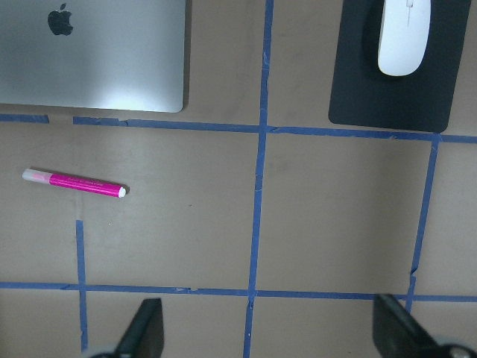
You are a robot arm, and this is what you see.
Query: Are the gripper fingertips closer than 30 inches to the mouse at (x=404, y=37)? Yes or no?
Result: yes
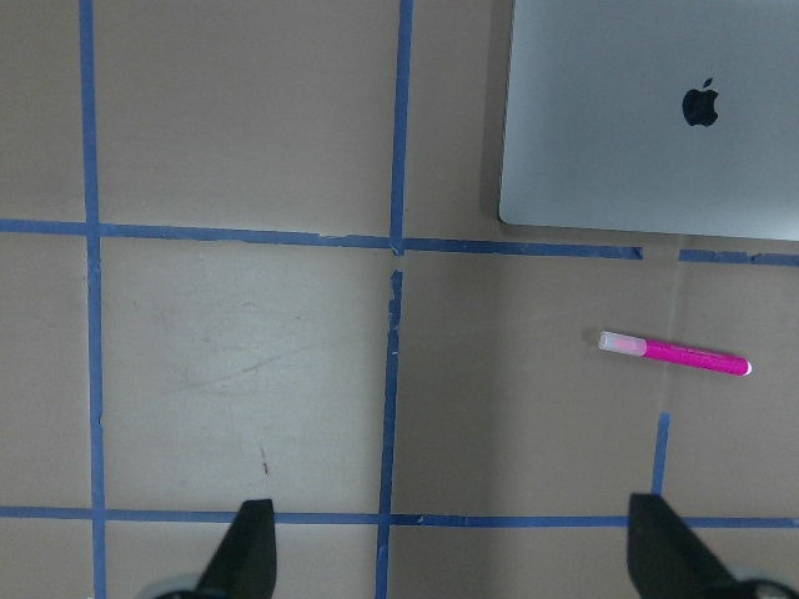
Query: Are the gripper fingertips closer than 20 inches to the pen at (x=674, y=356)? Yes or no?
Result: yes
